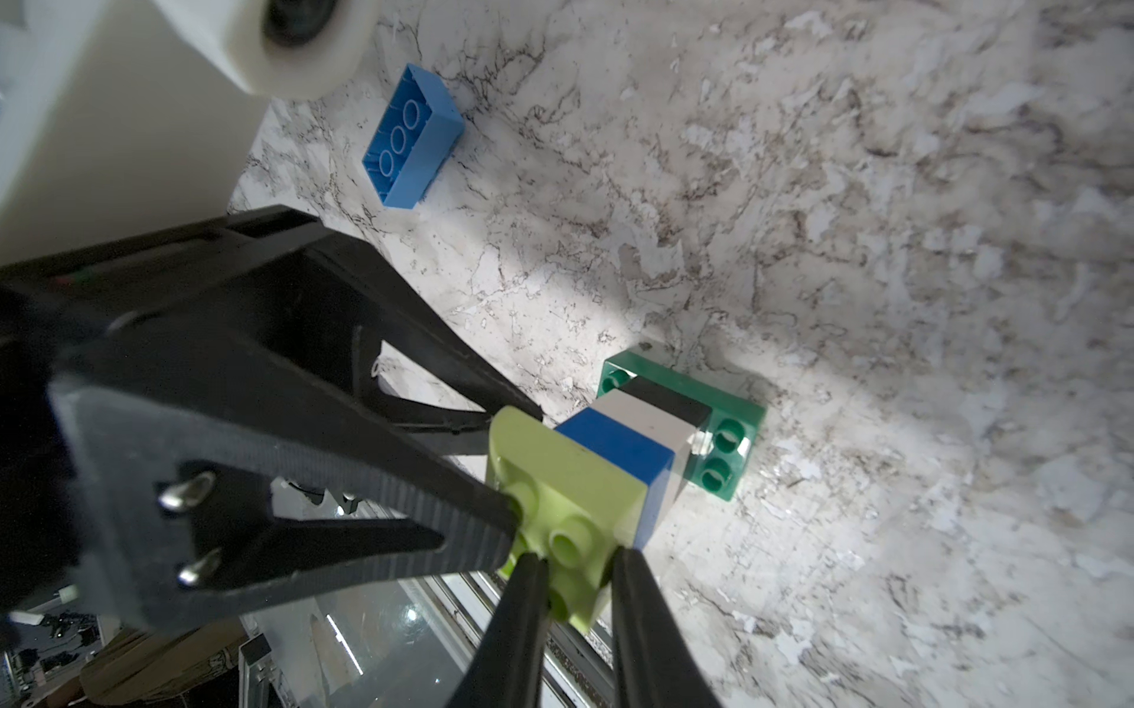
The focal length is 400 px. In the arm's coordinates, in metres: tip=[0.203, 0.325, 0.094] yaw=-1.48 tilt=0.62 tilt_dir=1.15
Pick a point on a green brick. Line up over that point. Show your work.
Green brick: pixel (714, 470)
Where the gripper would land: (572, 577)
Gap right in the image ~ 0.017 m
Gap up in the image ~ 0.000 m
Image right, in the arm's axes = (cos(yaw), sin(yaw)) = (cos(-1.48), sin(-1.48)) = (0.091, -0.996)
Image up, in the arm's axes = (-sin(yaw), cos(yaw)) = (0.996, 0.091)
Move = gap right * image right + gap up * image up = 0.017 * (0.091, -0.996) + 0.000 * (0.996, 0.091) = (0.002, -0.017) m
Target = tip + move = (0.203, 0.325) + (0.002, -0.017) = (0.205, 0.308) m
Length of the move = sqrt(0.002**2 + (-0.017)**2) = 0.017 m
Lined up already (within 0.02 m)? 0.017 < 0.02, so yes
